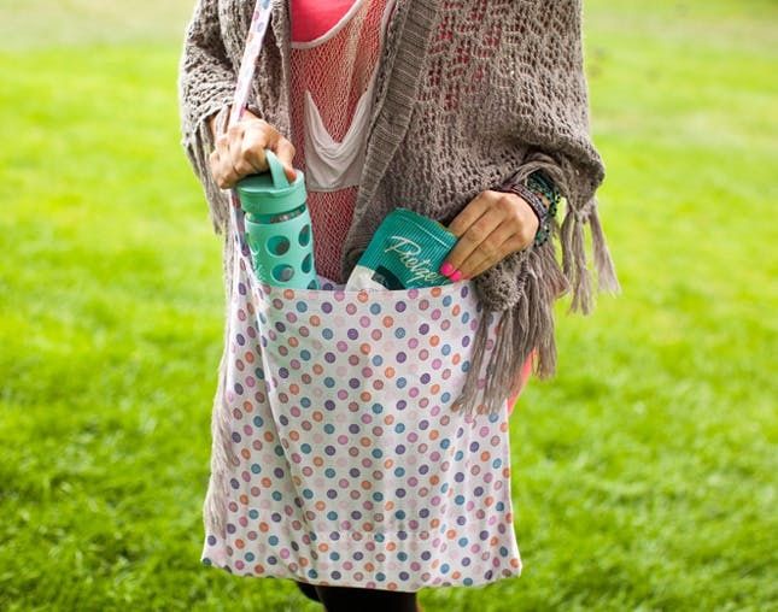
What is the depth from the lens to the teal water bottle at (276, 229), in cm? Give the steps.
Opposite edges: (267, 152), (289, 289)
True size across the line of sight: about 15.7 cm
Size in the image = sqrt((289 - 267)^2 + (289 - 152)^2) = 139 px
Focal length: about 1980 px
Distance from the camera = focal length * true size / size in the image = 1980 * 15.7 / 139 = 223.6 cm
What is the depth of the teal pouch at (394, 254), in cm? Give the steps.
Opposite edges: (346, 282), (450, 282)
True size across the line of sight: about 12.1 cm
Size in the image = 450 - 346 = 104 px
Distance from the camera = focal length * true size / size in the image = 1980 * 12.1 / 104 = 230.4 cm
